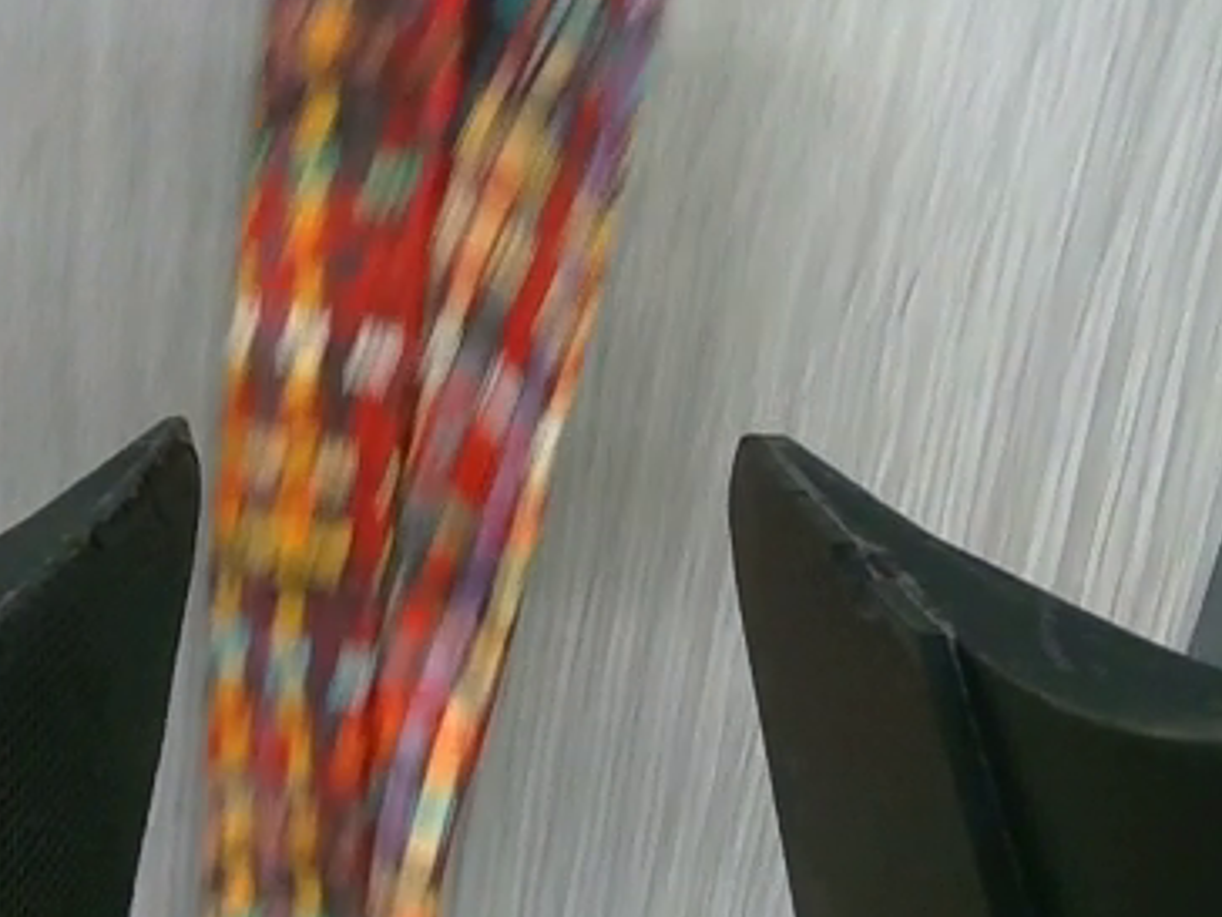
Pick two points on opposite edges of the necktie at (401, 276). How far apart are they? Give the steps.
True span ≈ 5.8 cm
Endpoints: (244, 254), (596, 305)
Span in pixels = √((596 − 244)² + (305 − 254)²) = 356 px
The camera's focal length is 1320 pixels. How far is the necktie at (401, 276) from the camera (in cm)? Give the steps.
Distance from the camera = focal length × true span ÷ span in pixels = 1320 × 5.8 ÷ 356 = 21.5 cm
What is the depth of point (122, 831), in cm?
11.7
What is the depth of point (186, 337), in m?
0.23
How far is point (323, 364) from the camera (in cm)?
21.6
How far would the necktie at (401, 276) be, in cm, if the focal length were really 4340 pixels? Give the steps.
Distance from the camera = focal length × true span ÷ span in pixels = 4340 × 5.8 ÷ 356 = 70.7 cm
